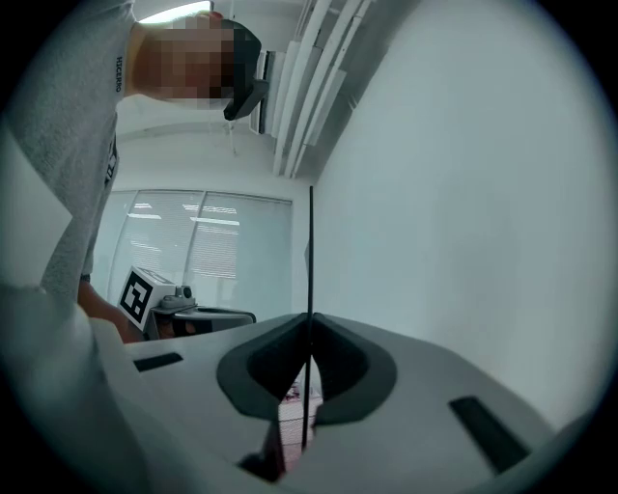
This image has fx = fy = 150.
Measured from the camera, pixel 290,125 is 1303 mm away.
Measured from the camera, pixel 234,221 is 1507 mm away.
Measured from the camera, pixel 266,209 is 1685 mm away.
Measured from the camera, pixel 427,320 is 401 mm away.
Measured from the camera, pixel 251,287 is 1344 mm away.
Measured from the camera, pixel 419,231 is 501 mm away.
